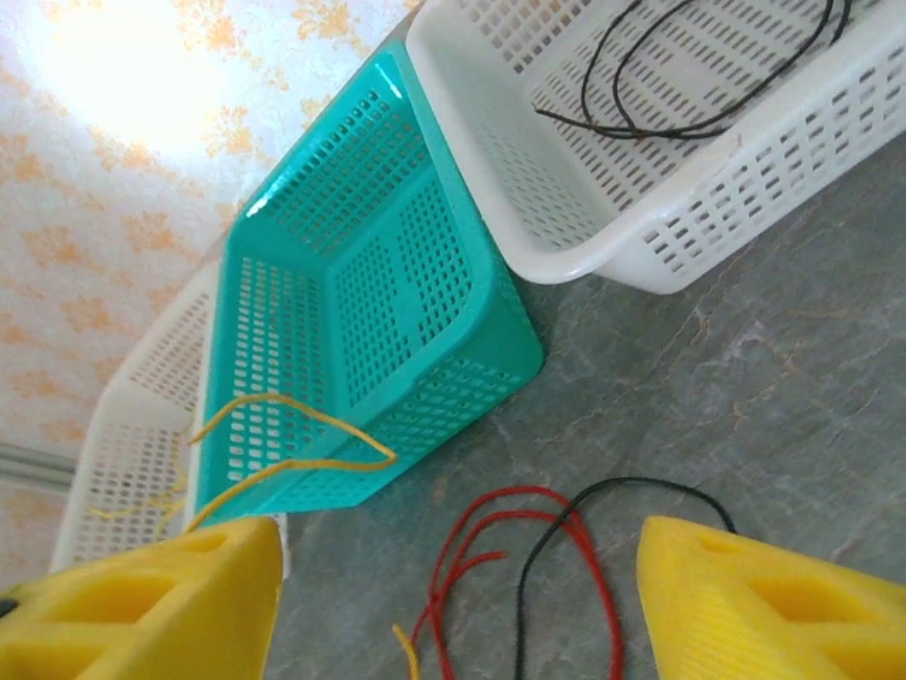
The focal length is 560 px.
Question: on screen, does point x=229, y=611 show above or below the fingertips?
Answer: below

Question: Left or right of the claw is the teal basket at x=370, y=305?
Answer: left

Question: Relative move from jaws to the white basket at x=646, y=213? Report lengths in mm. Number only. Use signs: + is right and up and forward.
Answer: (70, 23, 138)

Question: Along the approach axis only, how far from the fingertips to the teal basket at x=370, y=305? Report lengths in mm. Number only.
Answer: 406

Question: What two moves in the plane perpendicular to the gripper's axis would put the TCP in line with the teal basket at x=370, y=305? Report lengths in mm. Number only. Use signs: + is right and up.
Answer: (-83, -127)

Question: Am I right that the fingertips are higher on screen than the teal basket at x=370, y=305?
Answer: no

